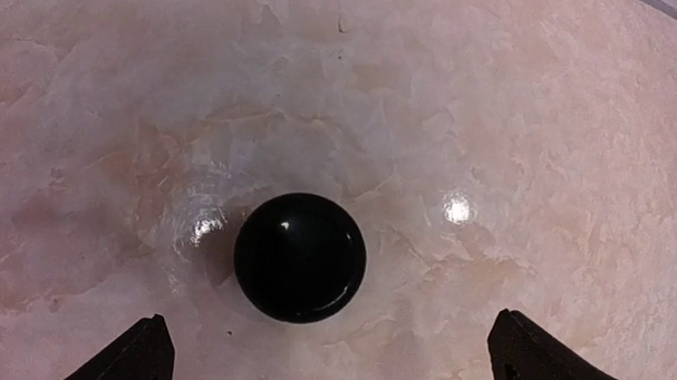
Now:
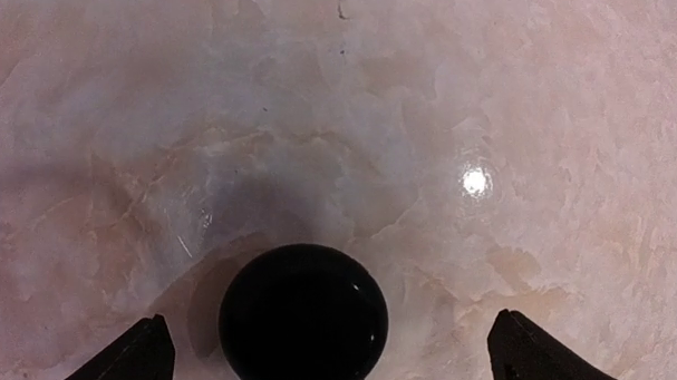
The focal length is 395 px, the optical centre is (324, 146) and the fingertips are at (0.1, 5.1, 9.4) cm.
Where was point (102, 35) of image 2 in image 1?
[151, 28]
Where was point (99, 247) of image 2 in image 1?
[139, 192]
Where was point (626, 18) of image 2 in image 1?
[585, 45]
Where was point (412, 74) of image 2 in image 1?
[393, 78]
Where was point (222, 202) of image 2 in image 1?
[241, 162]
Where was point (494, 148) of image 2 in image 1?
[457, 140]
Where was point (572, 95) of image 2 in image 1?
[528, 104]
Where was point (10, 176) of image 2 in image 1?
[65, 131]
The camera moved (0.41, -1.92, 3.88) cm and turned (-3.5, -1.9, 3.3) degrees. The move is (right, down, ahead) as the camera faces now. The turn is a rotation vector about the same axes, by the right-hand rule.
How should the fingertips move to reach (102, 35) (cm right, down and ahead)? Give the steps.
Same point in image 1: (151, 28)
Lens distortion: too large to triangulate
Depth ~ 12.5 cm
Right of the camera ~ -8.2 cm
Down from the camera ~ -4.1 cm
Offset = (right, down, depth) - fingertips = (-8.2, -4.1, 12.5) - (0.1, 5.1, 9.4) = (-8.3, -9.2, 3.1) cm
Between the fingers? no
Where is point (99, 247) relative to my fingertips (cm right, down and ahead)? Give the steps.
Same point in image 1: (139, 192)
Lens distortion: too large to triangulate
Depth ~ 11.0 cm
Right of the camera ~ -7.2 cm
Down from the camera ~ 3.3 cm
Offset = (right, down, depth) - fingertips = (-7.2, 3.3, 11.0) - (0.1, 5.1, 9.4) = (-7.3, -1.8, 1.6) cm
Between the fingers? no
